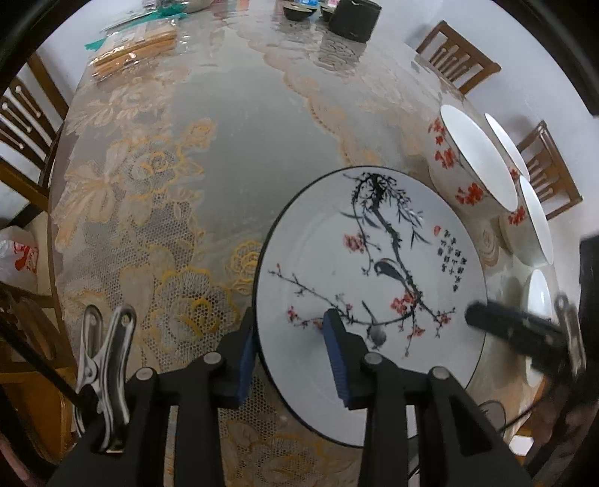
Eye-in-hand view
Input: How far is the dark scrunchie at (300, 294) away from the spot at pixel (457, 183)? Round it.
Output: I can't answer that: there isn't a dark scrunchie in the photo.
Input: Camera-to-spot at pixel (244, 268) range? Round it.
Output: Estimated at 14 cm.
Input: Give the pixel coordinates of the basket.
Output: I can't find the basket in this picture.
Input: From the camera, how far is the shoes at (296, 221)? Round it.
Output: I can't see the shoes here.
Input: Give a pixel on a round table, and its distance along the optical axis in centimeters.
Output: (232, 131), 16 cm
